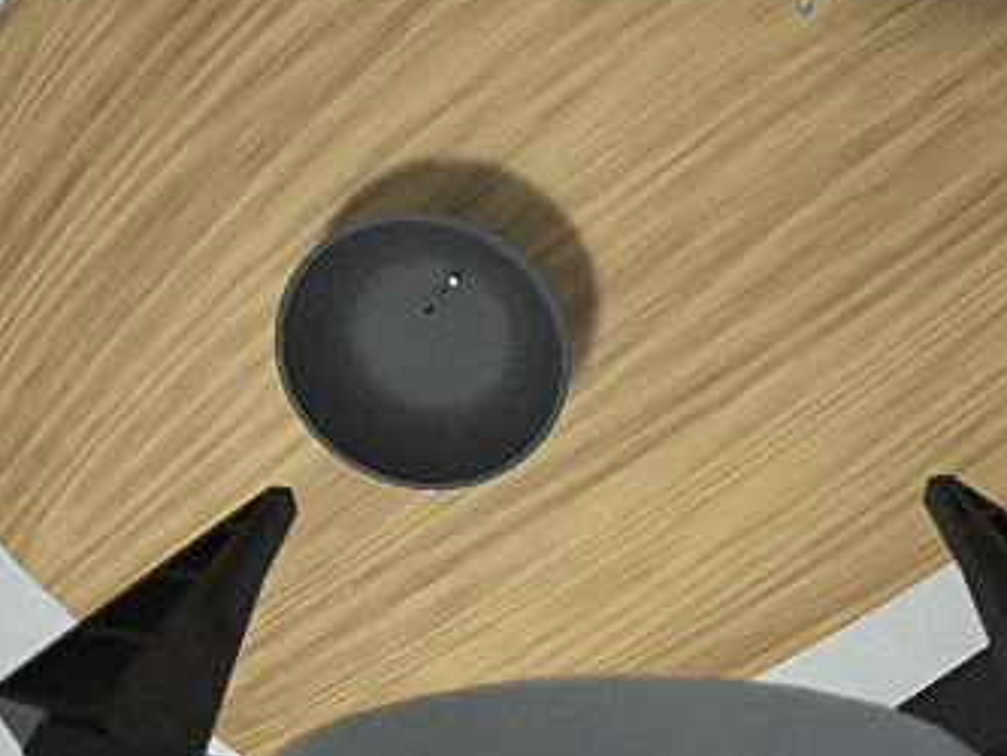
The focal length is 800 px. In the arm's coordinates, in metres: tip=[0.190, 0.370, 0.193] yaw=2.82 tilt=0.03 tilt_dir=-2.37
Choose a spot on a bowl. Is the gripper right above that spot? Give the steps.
Bowl: pixel (418, 364)
Going straight down, the gripper lands at: (600, 242)
Gap right in the picture ≈ -0.066 m
Gap up in the picture ≈ -0.042 m
Picture right, in the arm's axes = (cos(yaw), sin(yaw)) = (cos(2.82), sin(2.82)) = (-0.949, 0.316)
Picture up, in the arm's axes = (-sin(yaw), cos(yaw)) = (-0.316, -0.949)
Move = gap right × picture right + gap up × picture up = -0.066 × (-0.949, 0.316) + (-0.042) × (-0.316, -0.949) = (0.076, 0.019) m
Target = tip + move = (0.190, 0.370) + (0.076, 0.019) = (0.266, 0.389) m
Length of the move = √(0.076² + 0.019²) = 0.078 m
Lined up (within 0.02 m)? 0.078 ≥ 0.02, so no
